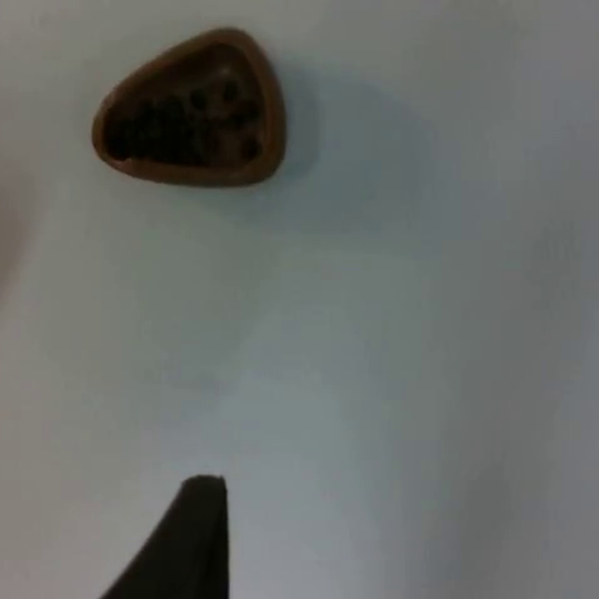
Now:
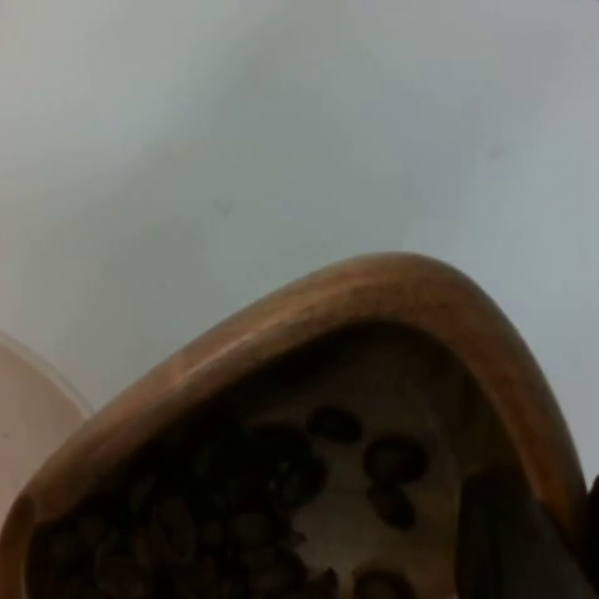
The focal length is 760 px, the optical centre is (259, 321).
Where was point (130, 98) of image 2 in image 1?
out of view
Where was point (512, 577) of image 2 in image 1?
on the gripper
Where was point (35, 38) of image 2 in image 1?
out of view
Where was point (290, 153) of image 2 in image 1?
out of view
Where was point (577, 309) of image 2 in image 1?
out of view
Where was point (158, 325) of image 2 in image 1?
[18, 136]
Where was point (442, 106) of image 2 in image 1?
out of view
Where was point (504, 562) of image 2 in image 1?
on the gripper
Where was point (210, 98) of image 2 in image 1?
out of view
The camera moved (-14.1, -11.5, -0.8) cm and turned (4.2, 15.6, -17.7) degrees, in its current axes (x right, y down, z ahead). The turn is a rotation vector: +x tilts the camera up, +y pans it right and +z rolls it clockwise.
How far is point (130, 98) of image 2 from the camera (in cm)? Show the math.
In image 1: out of view, so can't triangulate
Estimated depth: about 35.7 cm
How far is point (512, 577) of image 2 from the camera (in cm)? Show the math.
In image 1: it moves with the camera, so can't triangulate
Estimated depth: about 8.7 cm
